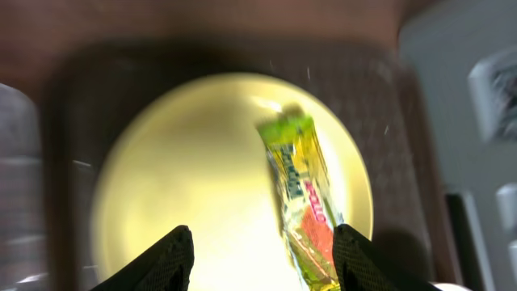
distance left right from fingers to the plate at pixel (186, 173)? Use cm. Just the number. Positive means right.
-5.0
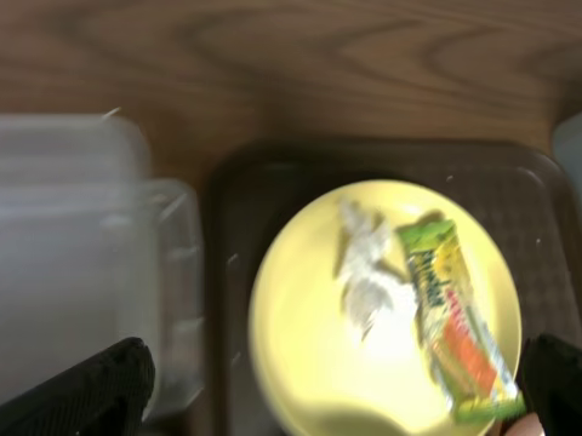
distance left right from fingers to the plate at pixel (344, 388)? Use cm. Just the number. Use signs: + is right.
+0.7
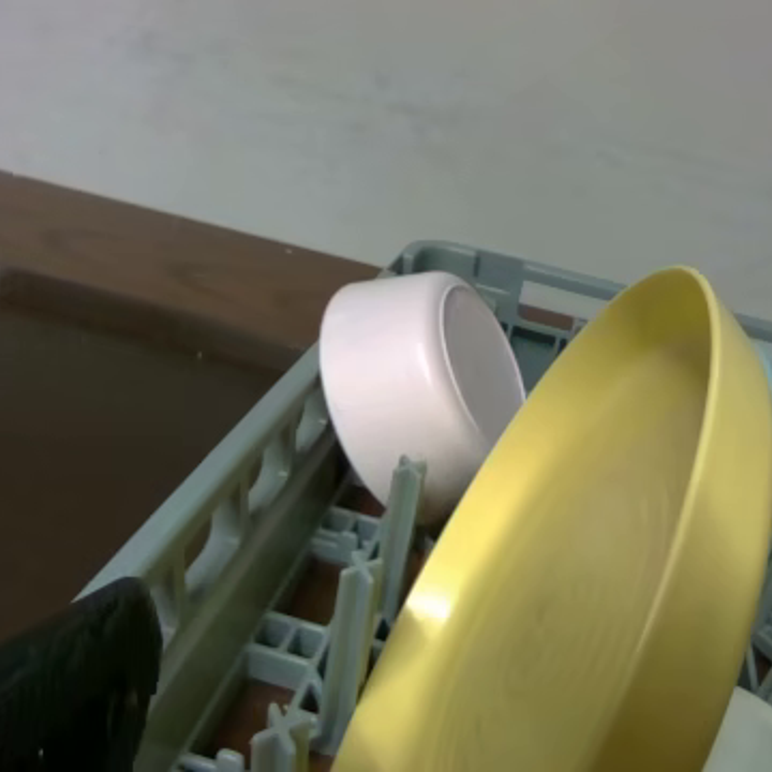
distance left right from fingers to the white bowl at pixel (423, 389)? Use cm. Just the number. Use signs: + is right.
-2.6
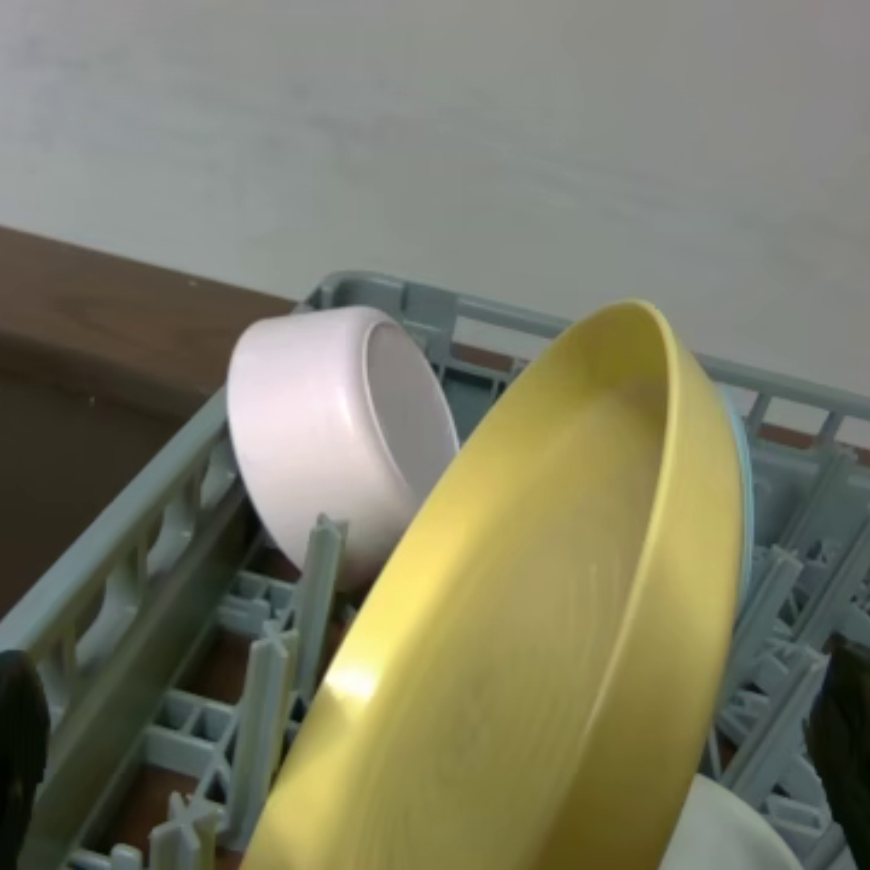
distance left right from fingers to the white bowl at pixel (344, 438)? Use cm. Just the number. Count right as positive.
-2.6
